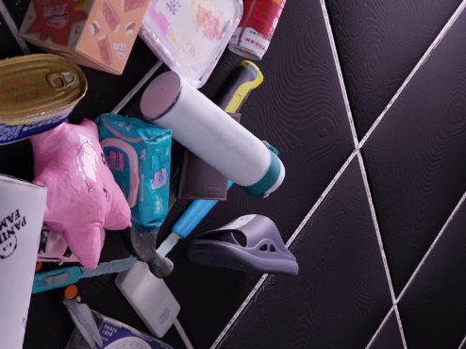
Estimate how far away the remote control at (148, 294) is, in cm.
119.7
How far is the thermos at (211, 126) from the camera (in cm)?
109.3
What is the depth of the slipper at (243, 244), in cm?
128.7
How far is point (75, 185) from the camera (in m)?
0.920
